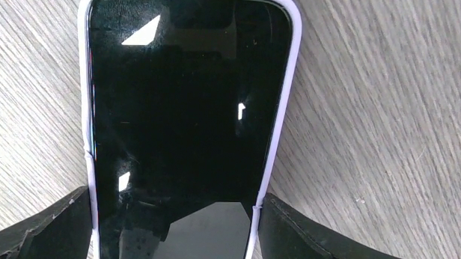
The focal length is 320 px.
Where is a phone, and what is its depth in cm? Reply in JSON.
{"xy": [191, 42], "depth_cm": 11.2}
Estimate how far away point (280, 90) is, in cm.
11.9
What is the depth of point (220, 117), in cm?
12.3
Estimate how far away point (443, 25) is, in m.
0.116
